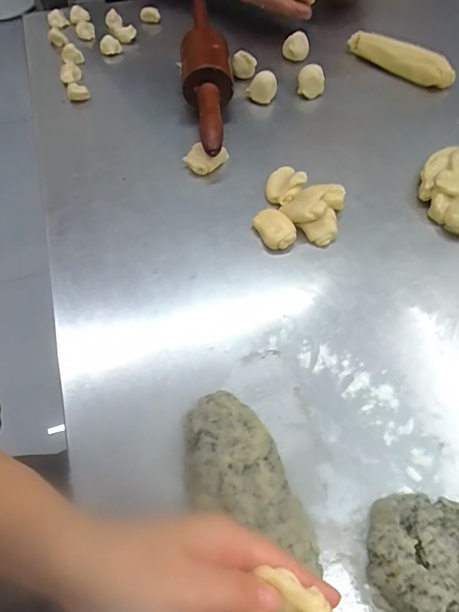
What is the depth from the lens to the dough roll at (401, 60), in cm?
58.7
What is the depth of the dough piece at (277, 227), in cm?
43.0
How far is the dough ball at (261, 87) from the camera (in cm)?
54.3
